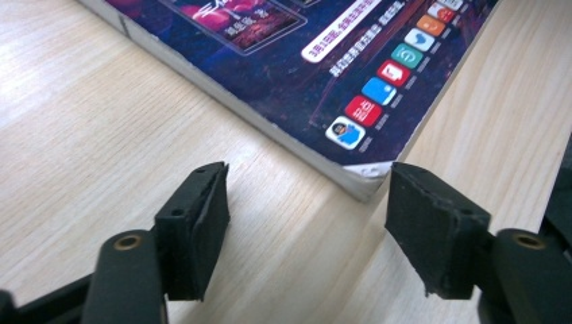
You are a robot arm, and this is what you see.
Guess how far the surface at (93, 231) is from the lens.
10.2 cm.

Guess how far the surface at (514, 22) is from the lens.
17.9 cm.

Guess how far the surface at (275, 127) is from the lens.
11.6 cm.

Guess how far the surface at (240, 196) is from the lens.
11.3 cm.

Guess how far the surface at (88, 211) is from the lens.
10.4 cm.

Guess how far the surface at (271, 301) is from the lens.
9.8 cm.

